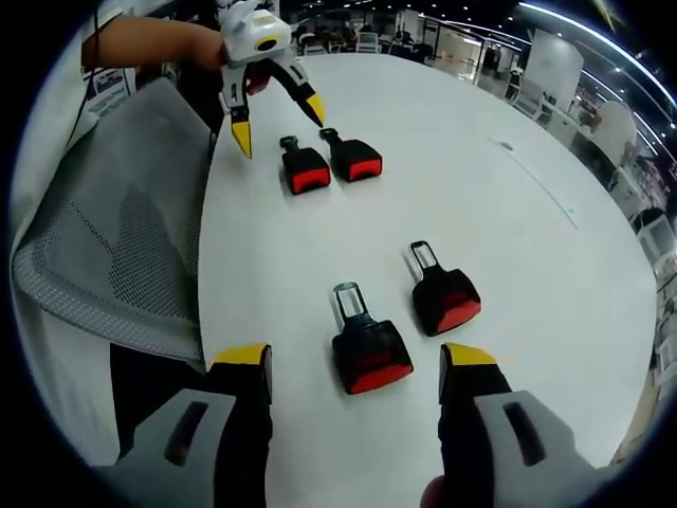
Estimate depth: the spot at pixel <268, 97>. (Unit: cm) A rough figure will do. 55
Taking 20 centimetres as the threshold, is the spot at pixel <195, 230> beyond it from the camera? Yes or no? yes
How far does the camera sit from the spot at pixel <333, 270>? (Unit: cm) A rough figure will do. 22
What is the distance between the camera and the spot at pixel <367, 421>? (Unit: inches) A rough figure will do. 5
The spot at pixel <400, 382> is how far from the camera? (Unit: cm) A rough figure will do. 16
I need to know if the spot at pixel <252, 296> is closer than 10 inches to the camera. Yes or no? yes
